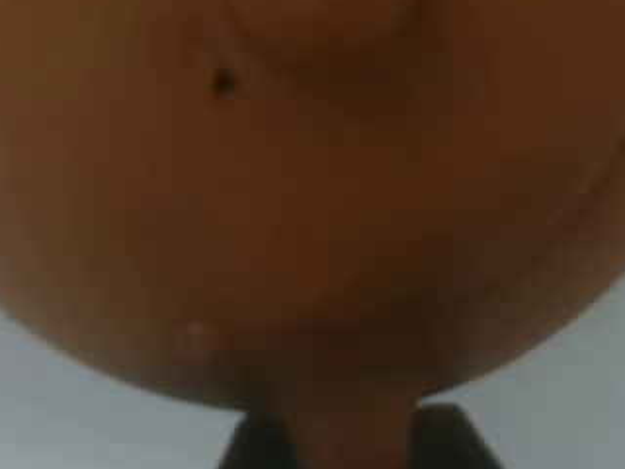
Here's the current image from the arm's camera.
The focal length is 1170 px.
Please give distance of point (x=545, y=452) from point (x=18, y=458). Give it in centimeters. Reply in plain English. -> approx 10 centimeters
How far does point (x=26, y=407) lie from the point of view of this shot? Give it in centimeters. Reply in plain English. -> It's roughly 20 centimeters from the lens.
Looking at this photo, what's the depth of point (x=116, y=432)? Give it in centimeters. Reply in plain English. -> About 20 centimeters from the camera.
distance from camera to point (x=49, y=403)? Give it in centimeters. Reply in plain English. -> 20 centimeters.
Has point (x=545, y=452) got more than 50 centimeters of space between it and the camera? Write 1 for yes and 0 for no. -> 0
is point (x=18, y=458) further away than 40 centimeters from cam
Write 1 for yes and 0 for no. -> 0
